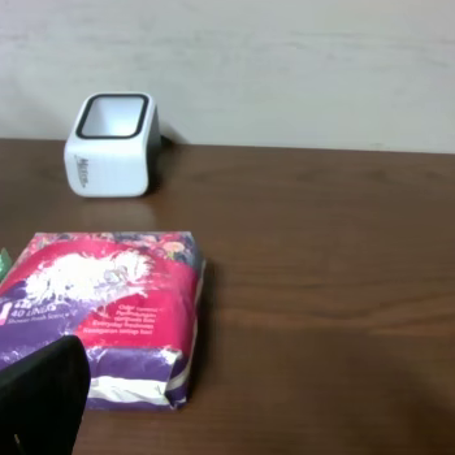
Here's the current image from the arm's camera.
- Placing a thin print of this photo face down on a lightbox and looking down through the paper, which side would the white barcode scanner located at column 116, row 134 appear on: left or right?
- right
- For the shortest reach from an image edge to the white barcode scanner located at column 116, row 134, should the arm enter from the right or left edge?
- left
